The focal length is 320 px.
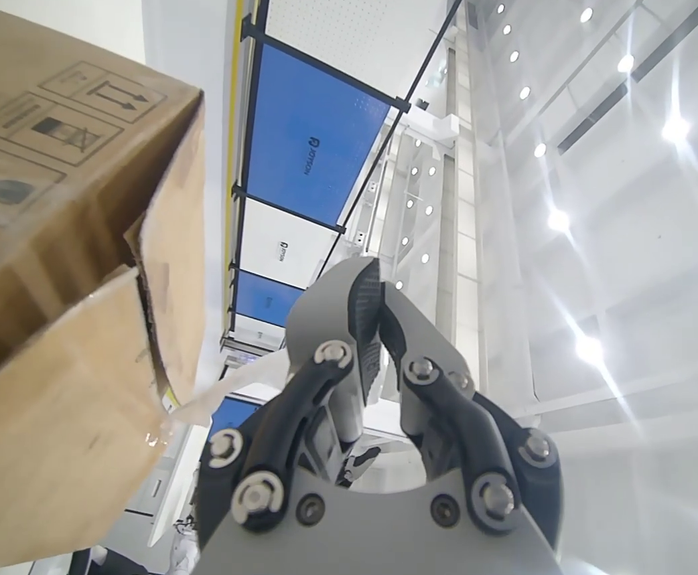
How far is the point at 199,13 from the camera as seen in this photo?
1.442 metres

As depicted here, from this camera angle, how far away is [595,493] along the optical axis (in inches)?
216.91

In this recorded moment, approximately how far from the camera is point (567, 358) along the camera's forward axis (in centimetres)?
696.2

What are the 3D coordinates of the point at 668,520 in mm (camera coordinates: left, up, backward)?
(-5200, -3875, -4331)

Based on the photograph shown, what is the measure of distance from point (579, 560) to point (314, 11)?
29.470ft

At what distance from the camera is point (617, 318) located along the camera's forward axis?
20.234 feet

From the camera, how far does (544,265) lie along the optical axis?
8.178m

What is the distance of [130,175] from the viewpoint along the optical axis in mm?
154

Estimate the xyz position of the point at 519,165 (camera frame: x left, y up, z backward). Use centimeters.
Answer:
(-513.8, 369.9, -912.1)

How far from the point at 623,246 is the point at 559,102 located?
4.665m

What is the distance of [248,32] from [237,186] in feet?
4.438

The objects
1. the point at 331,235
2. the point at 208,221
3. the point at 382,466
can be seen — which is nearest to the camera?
the point at 208,221

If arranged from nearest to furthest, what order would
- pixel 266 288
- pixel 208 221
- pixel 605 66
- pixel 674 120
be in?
pixel 208 221
pixel 266 288
pixel 674 120
pixel 605 66

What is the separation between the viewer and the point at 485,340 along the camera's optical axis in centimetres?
865.8

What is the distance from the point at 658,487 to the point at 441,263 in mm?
7199

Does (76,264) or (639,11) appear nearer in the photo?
(76,264)

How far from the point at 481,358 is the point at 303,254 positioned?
6.800 m

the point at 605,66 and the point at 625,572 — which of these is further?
the point at 605,66

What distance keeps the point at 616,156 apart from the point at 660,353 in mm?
4706

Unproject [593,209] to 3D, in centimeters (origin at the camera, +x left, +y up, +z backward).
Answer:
(-600.6, 191.7, -719.2)

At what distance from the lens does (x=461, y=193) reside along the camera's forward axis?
32.789ft

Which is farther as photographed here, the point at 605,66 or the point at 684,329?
the point at 605,66

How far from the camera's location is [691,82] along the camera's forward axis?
5184 mm
